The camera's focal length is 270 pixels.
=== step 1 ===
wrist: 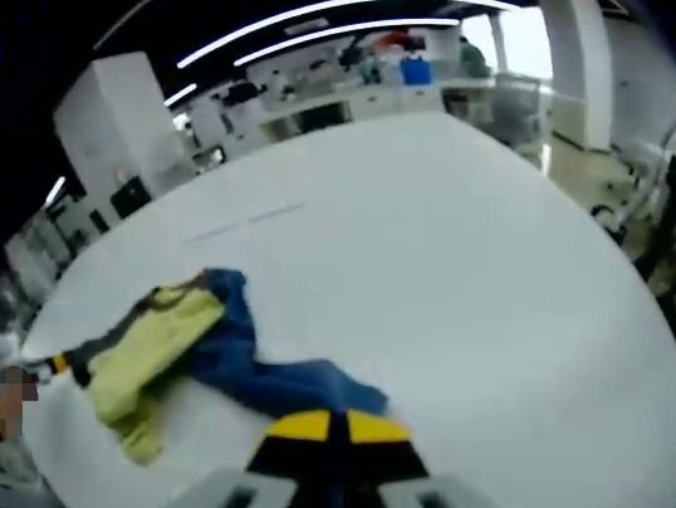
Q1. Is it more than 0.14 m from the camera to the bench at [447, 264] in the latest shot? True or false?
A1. True

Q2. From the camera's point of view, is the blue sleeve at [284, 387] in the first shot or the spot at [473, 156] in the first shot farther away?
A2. The spot at [473, 156] in the first shot

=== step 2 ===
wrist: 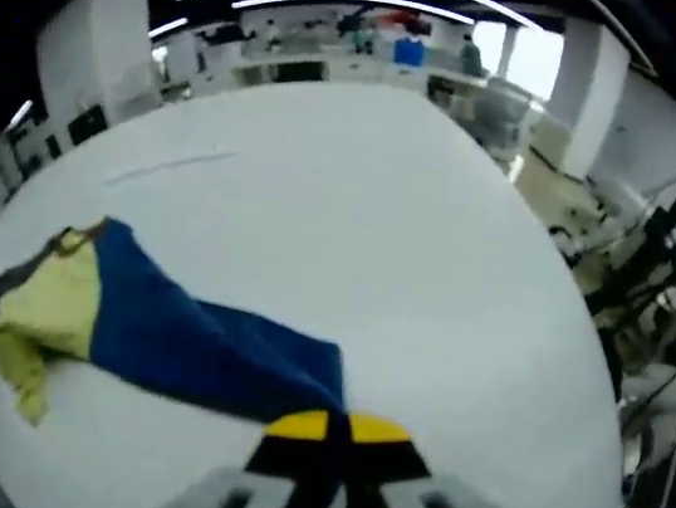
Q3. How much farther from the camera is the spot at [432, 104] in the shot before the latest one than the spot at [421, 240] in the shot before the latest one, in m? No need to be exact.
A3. About 1.65 m

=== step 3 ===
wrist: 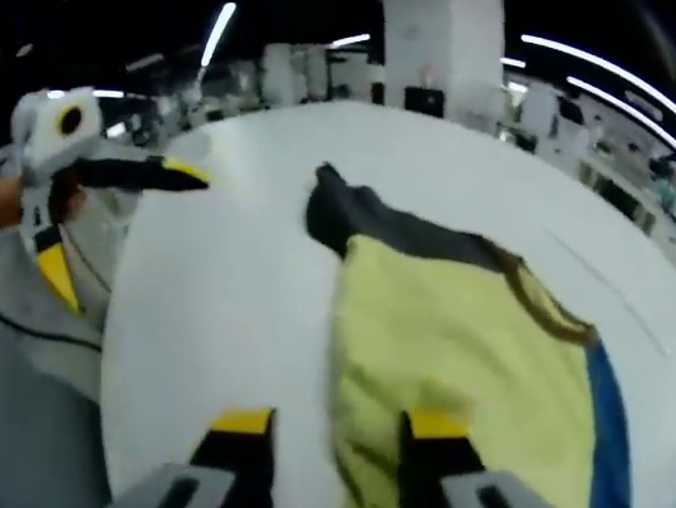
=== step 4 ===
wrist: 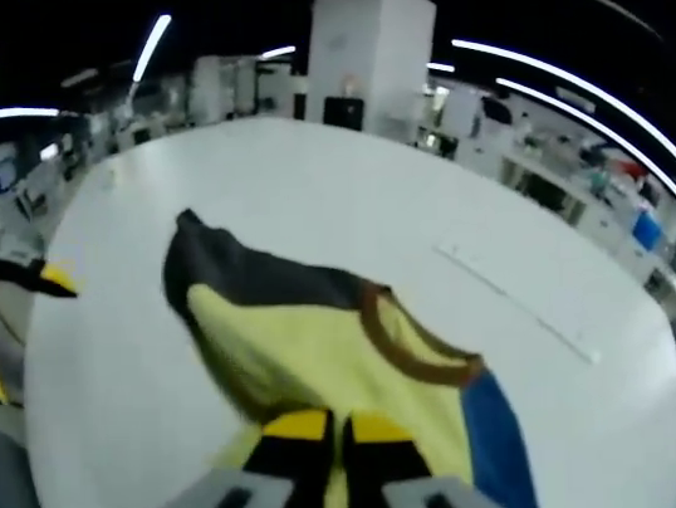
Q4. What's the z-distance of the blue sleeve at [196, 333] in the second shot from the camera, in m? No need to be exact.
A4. About 0.15 m

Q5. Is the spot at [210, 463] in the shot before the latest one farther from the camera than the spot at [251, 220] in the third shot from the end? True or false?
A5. False

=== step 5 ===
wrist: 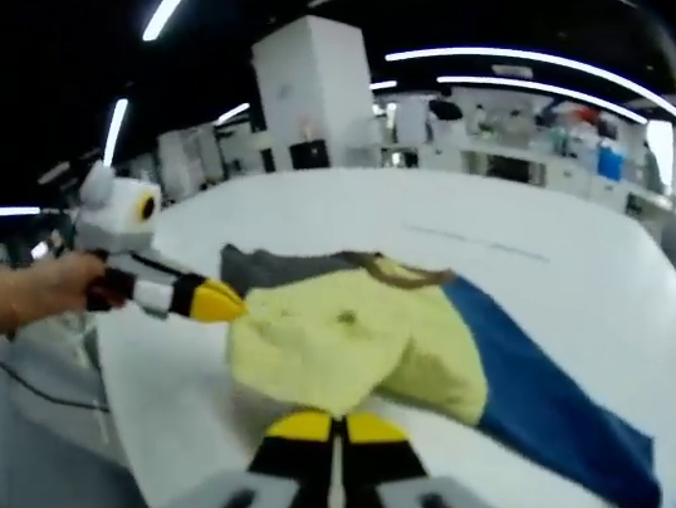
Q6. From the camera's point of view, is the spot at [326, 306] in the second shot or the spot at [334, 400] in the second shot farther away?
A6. The spot at [326, 306] in the second shot

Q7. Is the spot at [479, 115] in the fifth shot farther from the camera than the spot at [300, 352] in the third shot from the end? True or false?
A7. True

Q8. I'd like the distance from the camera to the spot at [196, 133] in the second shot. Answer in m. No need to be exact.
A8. About 0.41 m

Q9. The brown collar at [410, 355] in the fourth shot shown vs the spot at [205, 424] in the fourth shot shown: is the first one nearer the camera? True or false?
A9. False

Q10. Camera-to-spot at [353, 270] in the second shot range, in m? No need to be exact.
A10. About 0.21 m

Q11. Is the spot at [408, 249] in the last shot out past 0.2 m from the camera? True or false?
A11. True

